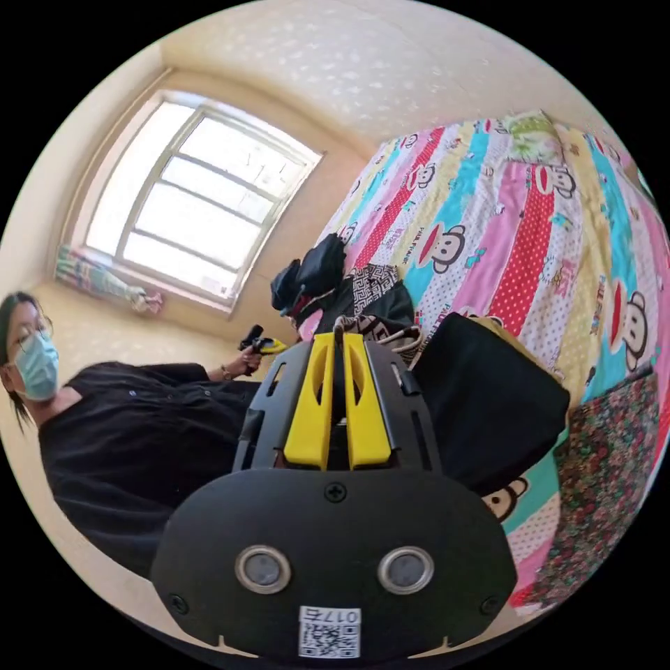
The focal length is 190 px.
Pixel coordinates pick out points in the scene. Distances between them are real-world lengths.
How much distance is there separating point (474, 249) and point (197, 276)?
92.12 inches

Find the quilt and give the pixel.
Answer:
(530, 230)

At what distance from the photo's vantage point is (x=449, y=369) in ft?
1.074

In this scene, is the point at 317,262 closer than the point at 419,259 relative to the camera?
No

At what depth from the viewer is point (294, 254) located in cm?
186.0

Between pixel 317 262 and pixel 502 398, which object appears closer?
pixel 502 398

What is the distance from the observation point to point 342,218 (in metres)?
1.266

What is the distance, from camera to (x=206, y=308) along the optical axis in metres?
1.784

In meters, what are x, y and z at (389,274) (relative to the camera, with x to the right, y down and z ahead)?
(0.223, -0.271, 0.755)

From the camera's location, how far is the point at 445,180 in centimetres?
63.7

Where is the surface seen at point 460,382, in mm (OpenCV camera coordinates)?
(223, 73, 303)

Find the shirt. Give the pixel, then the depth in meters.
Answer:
(370, 300), 0.809 meters

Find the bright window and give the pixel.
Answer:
(188, 202)

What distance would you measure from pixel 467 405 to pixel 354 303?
68.3 cm

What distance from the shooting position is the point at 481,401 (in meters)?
0.262

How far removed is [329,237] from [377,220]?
1.038 feet

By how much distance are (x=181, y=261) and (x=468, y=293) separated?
2405 mm

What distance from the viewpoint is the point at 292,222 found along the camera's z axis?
1691 millimetres

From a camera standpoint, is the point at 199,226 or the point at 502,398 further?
the point at 199,226

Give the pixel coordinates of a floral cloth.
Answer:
(608, 460)

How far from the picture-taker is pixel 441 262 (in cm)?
59.7
